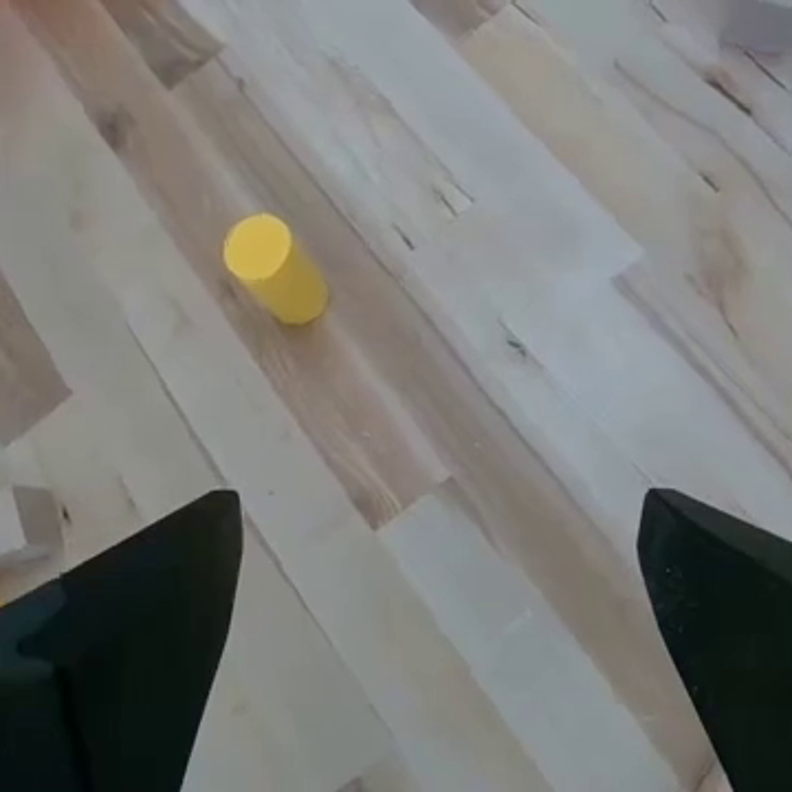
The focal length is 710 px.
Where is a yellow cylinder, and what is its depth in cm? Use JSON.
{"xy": [267, 262], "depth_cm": 29.1}
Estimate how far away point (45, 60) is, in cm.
41.2
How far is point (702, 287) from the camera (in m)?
0.318
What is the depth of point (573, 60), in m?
0.353
